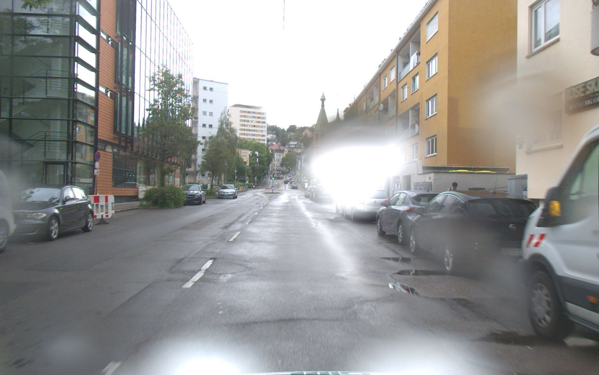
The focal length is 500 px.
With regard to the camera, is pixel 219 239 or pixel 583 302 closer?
pixel 583 302

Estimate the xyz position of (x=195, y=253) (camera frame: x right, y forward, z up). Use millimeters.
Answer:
(-2240, 10328, -1355)

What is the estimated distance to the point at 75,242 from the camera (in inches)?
469

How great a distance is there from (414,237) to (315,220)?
29.3ft

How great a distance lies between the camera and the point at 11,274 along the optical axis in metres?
8.02

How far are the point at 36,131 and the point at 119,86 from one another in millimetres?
7007

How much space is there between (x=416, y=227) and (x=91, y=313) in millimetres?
7895

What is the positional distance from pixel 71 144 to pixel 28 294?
24.8 metres

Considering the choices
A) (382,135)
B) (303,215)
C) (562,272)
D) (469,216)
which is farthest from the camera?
(382,135)

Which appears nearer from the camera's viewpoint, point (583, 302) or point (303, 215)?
point (583, 302)

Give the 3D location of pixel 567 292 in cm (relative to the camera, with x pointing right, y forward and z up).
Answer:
(261, 499, -102)

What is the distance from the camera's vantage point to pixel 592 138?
4.69 meters

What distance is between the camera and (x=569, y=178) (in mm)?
5098

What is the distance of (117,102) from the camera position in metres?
35.5

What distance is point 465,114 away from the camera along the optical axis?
33600 millimetres

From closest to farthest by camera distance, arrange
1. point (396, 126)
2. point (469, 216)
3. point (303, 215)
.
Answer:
point (469, 216), point (303, 215), point (396, 126)

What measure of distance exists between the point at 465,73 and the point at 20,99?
89.5 feet

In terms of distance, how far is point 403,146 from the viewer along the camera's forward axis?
47375 millimetres

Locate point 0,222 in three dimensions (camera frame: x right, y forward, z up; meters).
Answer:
(-6.29, 10.40, -0.75)

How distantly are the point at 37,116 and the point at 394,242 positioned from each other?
24433mm

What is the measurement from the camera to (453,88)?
110ft

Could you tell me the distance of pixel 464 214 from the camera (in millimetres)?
8846
